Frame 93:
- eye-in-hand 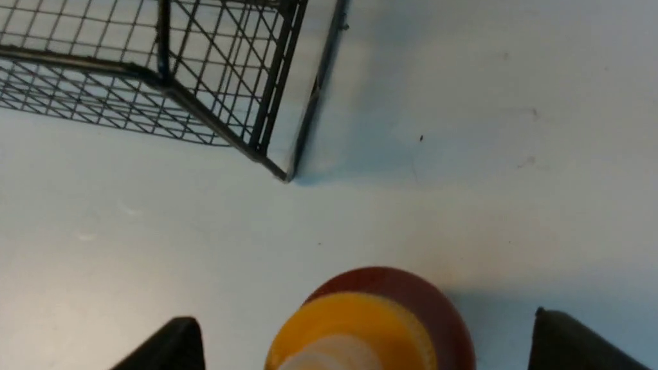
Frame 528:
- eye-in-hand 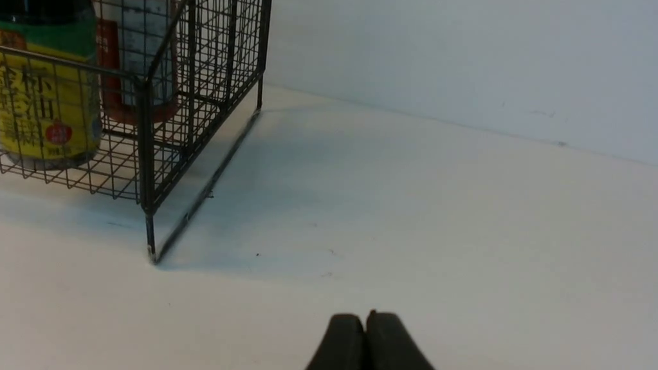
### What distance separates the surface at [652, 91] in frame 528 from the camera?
It's about 21.0 inches away.

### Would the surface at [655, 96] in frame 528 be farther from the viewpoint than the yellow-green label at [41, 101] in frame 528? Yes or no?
Yes

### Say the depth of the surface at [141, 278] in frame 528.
13.6 inches.

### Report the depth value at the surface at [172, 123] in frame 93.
Around 11.5 inches.

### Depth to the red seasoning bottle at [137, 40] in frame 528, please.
14.7 inches, roughly.

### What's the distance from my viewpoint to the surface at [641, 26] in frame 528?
About 19.9 inches from the camera.

